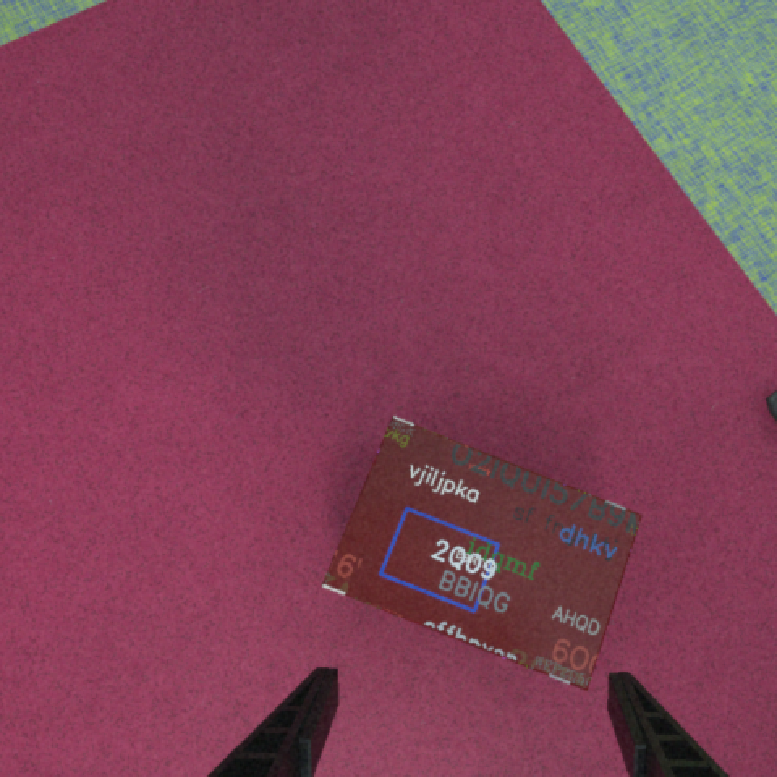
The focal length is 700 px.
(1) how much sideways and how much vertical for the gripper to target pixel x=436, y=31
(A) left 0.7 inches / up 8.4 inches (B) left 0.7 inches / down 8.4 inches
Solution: (A) left 0.7 inches / up 8.4 inches
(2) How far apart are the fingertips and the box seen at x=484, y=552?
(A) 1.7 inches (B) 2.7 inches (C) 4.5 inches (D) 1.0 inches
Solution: (B) 2.7 inches
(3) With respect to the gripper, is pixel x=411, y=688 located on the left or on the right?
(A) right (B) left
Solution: (B) left
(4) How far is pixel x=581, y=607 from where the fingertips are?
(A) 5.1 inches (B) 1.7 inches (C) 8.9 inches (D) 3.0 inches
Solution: (D) 3.0 inches
